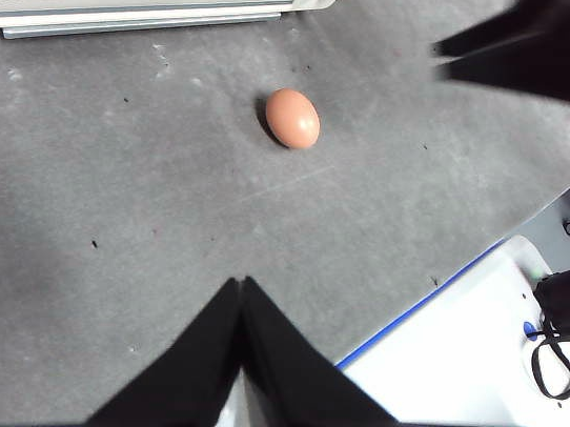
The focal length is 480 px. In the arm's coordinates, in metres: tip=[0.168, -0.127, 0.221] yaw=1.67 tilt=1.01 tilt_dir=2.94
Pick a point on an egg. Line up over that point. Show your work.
Egg: at (293, 118)
Where the gripper would land: (91, 405)
Error right in the picture ≈ 0.130 m
Error up in the picture ≈ 0.235 m
Picture right, in the arm's axes = (cos(yaw), sin(yaw)) = (cos(1.67), sin(1.67)) = (-0.099, 0.995)
Picture up, in the arm's axes = (-sin(yaw), cos(yaw)) = (-0.995, -0.099)
Move = error right * picture right + error up * picture up = 0.130 * (-0.099, 0.995) + 0.235 * (-0.995, -0.099) = (-0.247, 0.106) m
New position = tip + move = (0.168, -0.127) + (-0.247, 0.106) = (-0.079, -0.021) m
Length of the move = sqrt((-0.247)^2 + 0.106^2) = 0.269 m
Lined up already (within 0.02 m)? 0.269 >= 0.02, so no
